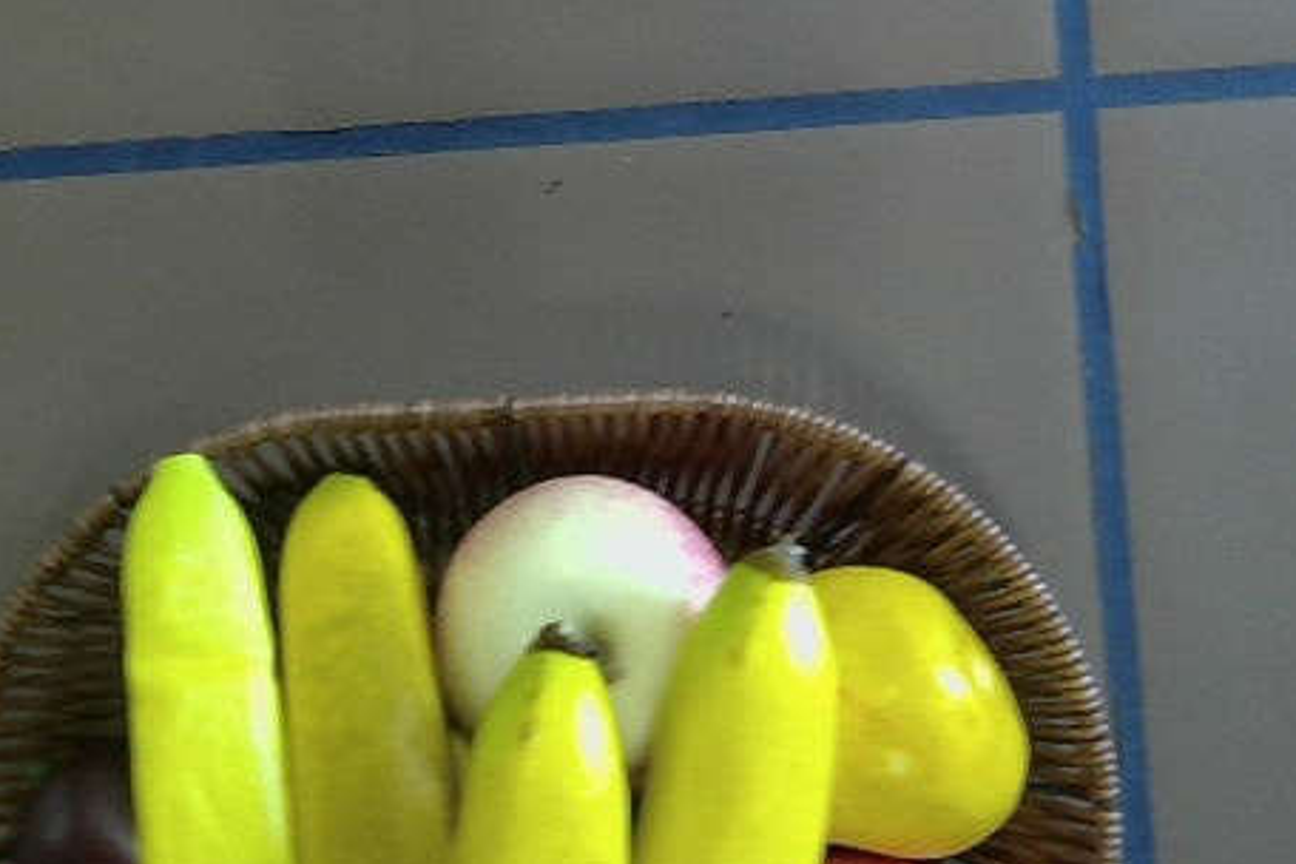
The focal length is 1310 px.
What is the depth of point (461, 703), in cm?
32.4
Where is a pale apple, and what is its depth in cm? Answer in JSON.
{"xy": [586, 549], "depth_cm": 32.2}
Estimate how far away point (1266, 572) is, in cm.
39.1
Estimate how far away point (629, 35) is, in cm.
40.1
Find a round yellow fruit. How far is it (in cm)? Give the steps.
Pixel: (933, 746)
Opposite edges: (915, 578), (934, 856)
Size in the image = sqrt((934 - 915)^2 + (856 - 578)^2) = 279 px
Real size: about 6.8 cm
Depth = focal length * real size / size in the image = 1310 * 6.8 / 279 = 31.9 cm
